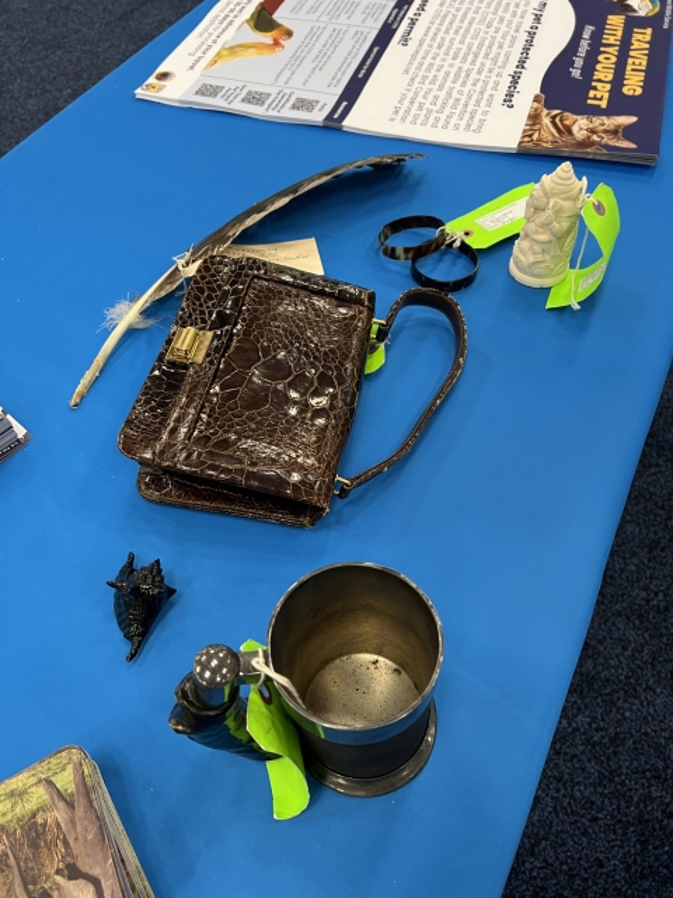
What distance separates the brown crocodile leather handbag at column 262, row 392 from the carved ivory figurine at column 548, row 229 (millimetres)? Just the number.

256

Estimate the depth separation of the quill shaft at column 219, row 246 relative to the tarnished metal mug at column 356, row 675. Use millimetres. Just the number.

172

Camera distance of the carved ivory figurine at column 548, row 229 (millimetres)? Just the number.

768

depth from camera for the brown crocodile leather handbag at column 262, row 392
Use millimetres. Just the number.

711

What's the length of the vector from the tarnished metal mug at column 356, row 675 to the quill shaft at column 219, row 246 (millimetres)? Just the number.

371

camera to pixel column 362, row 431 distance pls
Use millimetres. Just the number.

748

